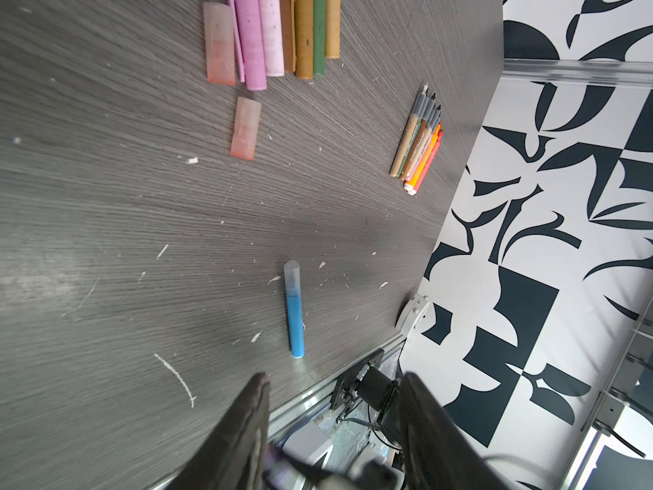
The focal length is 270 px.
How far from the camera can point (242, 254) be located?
9.15 inches

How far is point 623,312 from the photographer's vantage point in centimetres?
59.2

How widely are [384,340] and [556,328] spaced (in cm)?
41.3

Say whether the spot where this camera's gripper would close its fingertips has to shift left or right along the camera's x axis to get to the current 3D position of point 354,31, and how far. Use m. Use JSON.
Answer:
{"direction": "right", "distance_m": 0.024}

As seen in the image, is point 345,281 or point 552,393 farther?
point 552,393

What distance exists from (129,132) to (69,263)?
71 mm

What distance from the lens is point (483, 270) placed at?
74.7 centimetres

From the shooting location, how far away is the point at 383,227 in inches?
17.27

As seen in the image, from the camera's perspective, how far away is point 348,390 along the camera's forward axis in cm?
53.2

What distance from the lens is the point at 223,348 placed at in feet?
0.836

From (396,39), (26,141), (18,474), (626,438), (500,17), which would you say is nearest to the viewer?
(26,141)

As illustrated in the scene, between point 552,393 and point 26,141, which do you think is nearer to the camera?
point 26,141

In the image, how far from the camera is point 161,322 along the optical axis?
0.198 metres

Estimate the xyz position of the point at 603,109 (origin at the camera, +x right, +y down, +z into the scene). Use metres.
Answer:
(0.656, -0.300, 0.619)

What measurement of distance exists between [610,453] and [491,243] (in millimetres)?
474

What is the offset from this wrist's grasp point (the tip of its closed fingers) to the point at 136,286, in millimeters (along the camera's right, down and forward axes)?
(-121, -23, 80)

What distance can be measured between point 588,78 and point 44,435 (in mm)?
1035

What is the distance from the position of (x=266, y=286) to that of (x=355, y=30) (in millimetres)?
237

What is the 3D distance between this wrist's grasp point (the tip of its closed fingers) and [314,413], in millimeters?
440

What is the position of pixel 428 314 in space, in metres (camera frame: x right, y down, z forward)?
(0.309, 0.193, 0.824)

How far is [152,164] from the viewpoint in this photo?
6.19 inches

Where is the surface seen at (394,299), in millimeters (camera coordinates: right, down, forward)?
(155, 116, 624)

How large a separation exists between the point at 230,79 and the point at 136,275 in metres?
0.126

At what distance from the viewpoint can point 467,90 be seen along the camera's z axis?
526 millimetres

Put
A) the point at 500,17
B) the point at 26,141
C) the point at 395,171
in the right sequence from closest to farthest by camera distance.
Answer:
the point at 26,141
the point at 395,171
the point at 500,17

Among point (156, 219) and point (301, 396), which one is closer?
point (156, 219)

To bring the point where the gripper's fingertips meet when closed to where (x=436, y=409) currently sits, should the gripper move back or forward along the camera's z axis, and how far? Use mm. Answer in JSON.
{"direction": "back", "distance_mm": 19}
